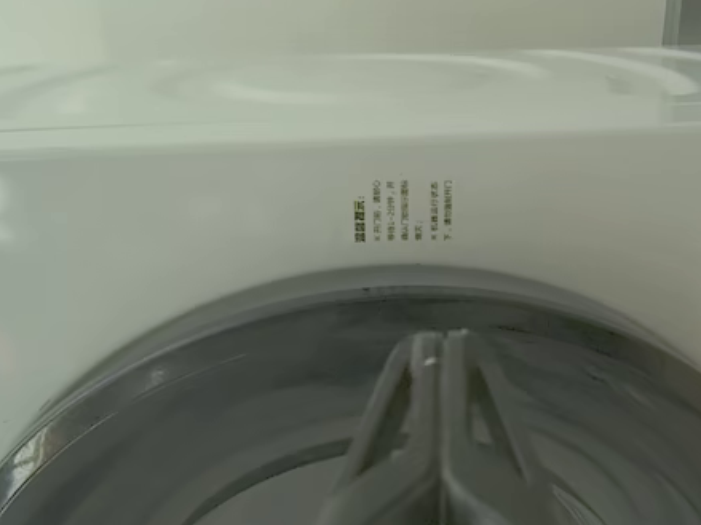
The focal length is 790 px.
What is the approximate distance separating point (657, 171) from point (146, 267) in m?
0.252

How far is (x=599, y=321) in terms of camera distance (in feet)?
1.202

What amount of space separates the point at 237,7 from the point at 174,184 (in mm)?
583

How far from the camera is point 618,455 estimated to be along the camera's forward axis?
0.388m

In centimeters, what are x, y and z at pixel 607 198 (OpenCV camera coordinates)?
(12.7, -3.3, 37.9)

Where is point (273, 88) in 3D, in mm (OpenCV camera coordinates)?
(-48, -113, 541)

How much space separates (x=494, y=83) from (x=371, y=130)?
155 millimetres

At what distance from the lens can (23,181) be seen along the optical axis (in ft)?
1.267

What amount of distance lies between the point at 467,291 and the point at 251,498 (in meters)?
0.171

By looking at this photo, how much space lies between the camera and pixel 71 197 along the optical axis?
0.387 metres

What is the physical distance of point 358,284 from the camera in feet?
1.234

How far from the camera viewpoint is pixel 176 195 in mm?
386

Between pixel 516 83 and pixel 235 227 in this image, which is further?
pixel 516 83

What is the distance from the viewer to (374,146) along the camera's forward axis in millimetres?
376

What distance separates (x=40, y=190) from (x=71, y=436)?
0.381ft

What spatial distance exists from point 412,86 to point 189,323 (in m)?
0.223

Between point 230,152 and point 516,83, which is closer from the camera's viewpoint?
point 230,152

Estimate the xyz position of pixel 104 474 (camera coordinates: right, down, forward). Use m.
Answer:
(-0.119, 0.104, 0.399)

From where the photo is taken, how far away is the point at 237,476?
0.414 metres

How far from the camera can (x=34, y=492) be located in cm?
40.0
